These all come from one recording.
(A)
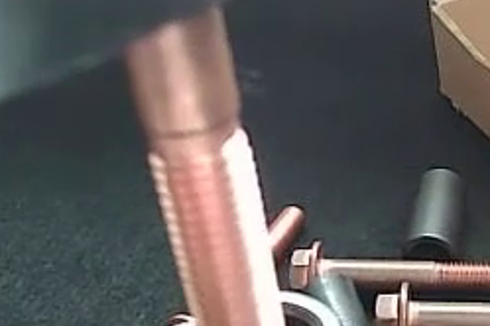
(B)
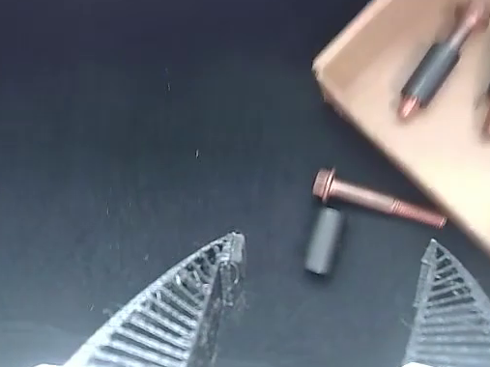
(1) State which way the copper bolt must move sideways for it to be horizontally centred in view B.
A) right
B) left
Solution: B)
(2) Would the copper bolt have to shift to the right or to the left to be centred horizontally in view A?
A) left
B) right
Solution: A)
